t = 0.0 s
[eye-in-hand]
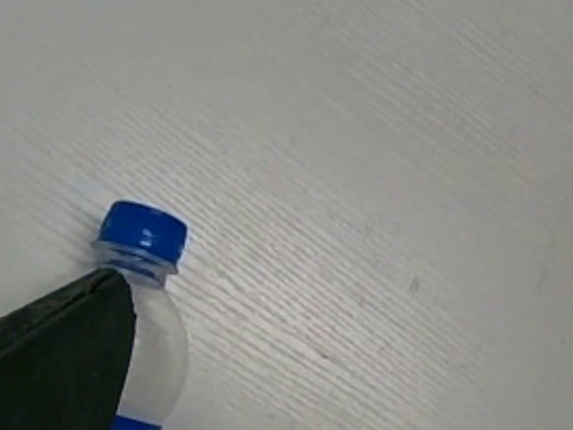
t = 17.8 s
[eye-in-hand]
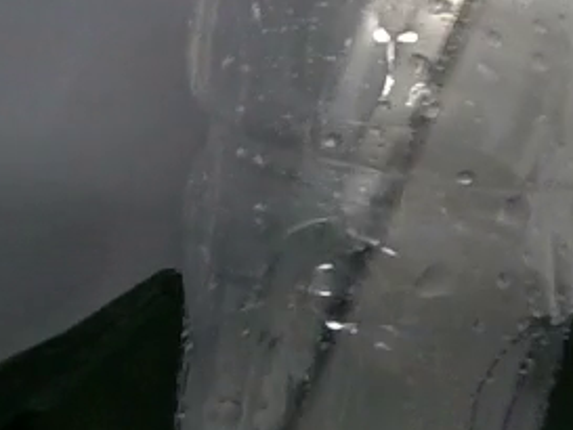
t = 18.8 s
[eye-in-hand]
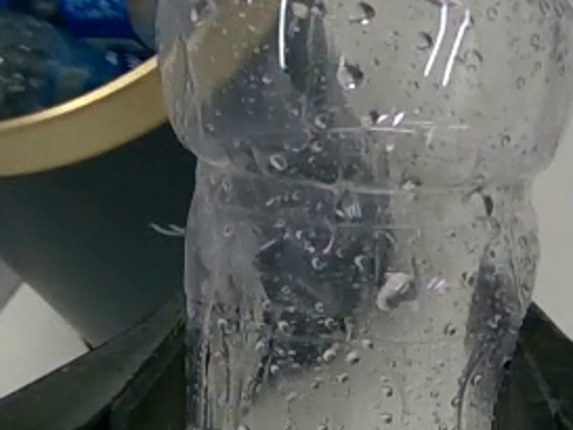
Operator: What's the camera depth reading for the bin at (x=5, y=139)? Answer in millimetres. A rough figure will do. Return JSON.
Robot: {"estimate_mm": 331}
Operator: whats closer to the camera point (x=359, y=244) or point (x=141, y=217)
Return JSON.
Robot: {"estimate": "point (x=359, y=244)"}
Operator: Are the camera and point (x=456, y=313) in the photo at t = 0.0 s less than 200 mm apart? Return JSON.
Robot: {"estimate": false}
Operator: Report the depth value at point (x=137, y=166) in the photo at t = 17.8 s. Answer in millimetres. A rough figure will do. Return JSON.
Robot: {"estimate_mm": 162}
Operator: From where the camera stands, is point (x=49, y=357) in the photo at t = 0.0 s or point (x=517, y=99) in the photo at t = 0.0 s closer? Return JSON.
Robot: {"estimate": "point (x=49, y=357) in the photo at t = 0.0 s"}
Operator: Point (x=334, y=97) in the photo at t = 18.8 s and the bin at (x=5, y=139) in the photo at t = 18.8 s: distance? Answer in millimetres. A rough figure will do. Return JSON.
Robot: {"estimate_mm": 267}
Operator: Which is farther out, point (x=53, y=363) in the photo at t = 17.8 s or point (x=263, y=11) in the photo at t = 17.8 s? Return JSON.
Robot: {"estimate": "point (x=263, y=11) in the photo at t = 17.8 s"}
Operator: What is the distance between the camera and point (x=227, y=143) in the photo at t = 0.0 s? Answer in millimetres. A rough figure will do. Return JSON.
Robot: {"estimate_mm": 351}
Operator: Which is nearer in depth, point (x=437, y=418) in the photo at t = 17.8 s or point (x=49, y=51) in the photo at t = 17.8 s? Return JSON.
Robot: {"estimate": "point (x=437, y=418) in the photo at t = 17.8 s"}
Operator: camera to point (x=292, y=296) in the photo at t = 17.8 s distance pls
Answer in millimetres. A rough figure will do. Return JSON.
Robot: {"estimate_mm": 142}
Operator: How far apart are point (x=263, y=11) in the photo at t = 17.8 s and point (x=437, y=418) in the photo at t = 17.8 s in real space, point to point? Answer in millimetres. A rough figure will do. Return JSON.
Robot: {"estimate_mm": 77}
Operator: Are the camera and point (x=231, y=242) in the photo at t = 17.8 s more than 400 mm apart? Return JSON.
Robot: {"estimate": false}
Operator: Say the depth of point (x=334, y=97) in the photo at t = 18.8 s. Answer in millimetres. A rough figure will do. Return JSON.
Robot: {"estimate_mm": 90}
